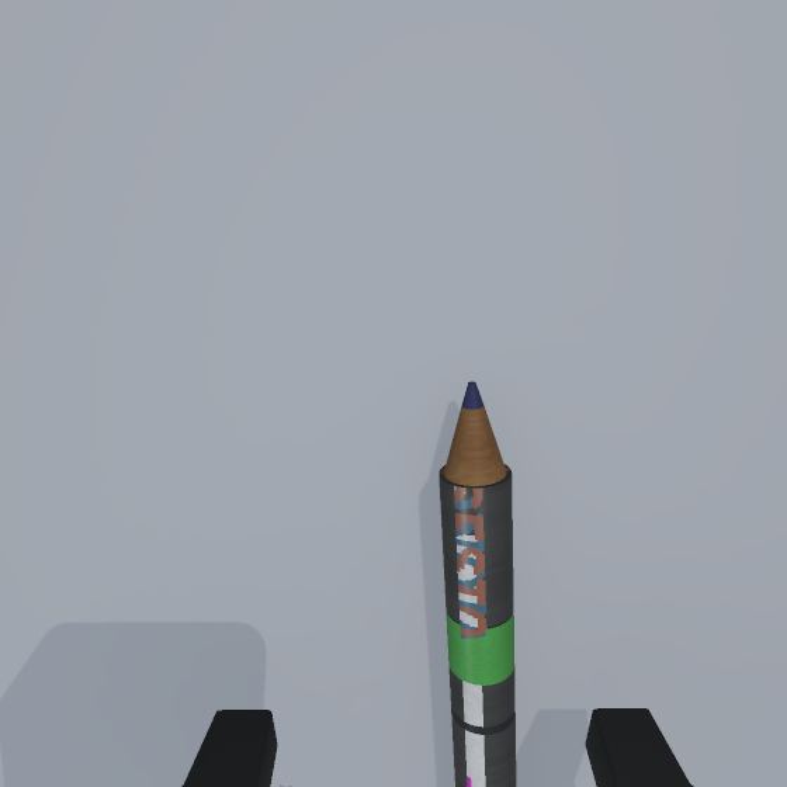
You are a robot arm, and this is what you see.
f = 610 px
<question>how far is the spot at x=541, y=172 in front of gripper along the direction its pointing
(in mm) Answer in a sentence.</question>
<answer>Depth-wise, along the approach, the spot at x=541, y=172 lies in front of the fingers by 31 millimeters.</answer>
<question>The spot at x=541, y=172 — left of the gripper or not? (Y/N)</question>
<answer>N</answer>
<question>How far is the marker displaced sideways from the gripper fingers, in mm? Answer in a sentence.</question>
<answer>The left/right displacement of the marker relative to the tool tip is 8 millimeters right.</answer>
